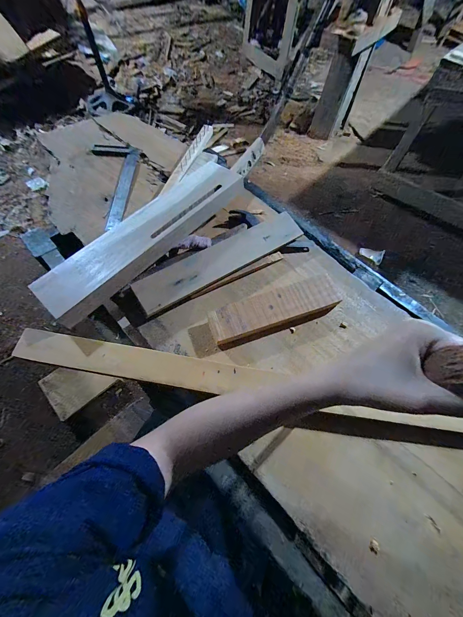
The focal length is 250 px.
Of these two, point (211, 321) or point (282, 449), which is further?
point (211, 321)

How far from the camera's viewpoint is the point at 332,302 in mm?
484

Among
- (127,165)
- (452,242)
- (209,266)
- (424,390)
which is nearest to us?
(424,390)

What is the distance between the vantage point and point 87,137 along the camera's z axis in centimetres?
68.8

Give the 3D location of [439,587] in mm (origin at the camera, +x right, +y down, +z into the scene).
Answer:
(260, 350, 319)

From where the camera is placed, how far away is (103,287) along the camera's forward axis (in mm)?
437

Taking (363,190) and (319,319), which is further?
(363,190)

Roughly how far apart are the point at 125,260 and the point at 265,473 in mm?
409

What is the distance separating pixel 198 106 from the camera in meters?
2.193

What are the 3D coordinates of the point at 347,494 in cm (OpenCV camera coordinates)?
(16.6, 26.6, 36.5)

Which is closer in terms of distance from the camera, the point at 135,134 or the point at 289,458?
the point at 289,458

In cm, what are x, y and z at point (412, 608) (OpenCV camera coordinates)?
(22.0, 36.7, 31.1)

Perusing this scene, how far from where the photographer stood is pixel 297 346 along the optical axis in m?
0.459

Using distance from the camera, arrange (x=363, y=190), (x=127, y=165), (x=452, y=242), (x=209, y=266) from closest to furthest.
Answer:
(x=209, y=266) < (x=127, y=165) < (x=452, y=242) < (x=363, y=190)

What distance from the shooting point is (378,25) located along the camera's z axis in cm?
151.8

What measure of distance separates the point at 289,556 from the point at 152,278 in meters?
0.466

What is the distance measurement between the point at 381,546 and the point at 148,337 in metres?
0.450

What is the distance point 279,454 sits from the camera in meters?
0.380

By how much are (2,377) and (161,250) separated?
3.563 ft

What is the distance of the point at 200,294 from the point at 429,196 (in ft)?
5.828

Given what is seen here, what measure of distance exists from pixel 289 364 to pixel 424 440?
0.227 m

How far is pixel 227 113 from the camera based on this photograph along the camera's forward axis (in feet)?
6.826

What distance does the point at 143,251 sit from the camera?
0.464m
